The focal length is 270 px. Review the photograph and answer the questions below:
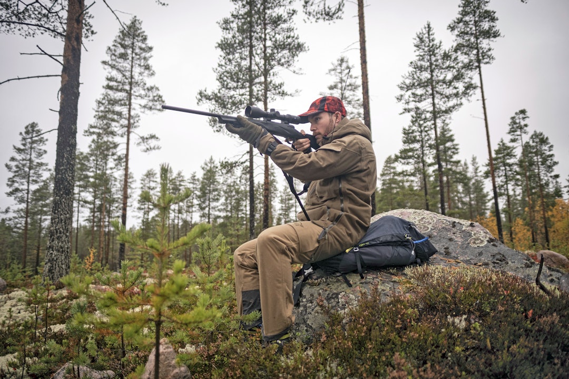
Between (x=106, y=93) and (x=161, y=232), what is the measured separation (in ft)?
67.8

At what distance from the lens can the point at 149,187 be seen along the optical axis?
34.6 meters

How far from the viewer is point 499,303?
237 cm

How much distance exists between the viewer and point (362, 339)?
2221 millimetres

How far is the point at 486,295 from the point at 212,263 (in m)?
3.01

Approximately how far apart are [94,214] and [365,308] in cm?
3559

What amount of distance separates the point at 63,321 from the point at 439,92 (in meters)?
24.3

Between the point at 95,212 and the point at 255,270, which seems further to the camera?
the point at 95,212

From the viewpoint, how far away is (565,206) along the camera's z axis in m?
26.4

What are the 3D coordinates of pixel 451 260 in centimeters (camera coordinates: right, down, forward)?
(265, 113, 422)

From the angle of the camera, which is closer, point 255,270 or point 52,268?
point 255,270

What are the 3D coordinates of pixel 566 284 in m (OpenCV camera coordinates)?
(3.31, 1.12, 3.11)

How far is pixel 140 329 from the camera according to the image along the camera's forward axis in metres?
1.54

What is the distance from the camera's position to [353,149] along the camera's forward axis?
3152 millimetres

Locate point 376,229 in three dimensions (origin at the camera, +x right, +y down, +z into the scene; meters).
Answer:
(1.21, 0.52, 3.50)

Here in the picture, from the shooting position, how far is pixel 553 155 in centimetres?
2800

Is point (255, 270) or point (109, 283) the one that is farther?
point (255, 270)

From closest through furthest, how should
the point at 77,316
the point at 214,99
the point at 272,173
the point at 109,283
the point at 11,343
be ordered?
the point at 77,316, the point at 109,283, the point at 11,343, the point at 214,99, the point at 272,173

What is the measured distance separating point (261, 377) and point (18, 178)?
124ft

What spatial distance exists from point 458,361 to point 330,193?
6.37 feet

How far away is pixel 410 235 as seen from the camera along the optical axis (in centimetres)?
359

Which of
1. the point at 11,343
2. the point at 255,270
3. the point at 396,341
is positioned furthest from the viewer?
the point at 11,343

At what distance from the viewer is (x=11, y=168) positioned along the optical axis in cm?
2753
